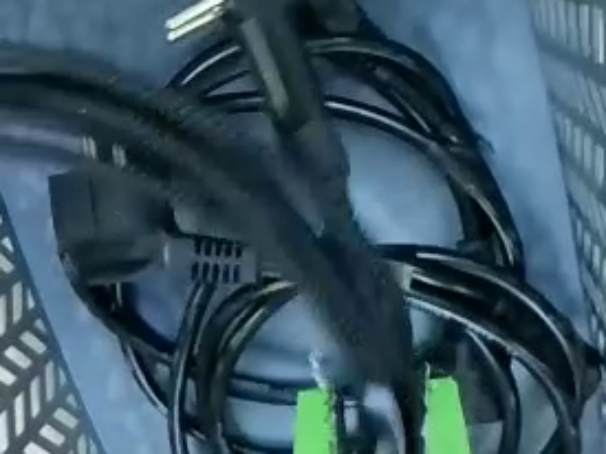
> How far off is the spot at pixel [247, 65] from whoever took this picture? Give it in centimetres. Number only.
23.0
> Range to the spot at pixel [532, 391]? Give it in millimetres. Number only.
257
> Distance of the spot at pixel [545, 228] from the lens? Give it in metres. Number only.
0.263
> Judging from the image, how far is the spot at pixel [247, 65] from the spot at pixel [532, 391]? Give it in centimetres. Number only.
14.0
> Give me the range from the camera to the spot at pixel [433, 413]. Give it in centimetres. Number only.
14.0
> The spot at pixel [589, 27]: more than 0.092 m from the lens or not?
Yep.
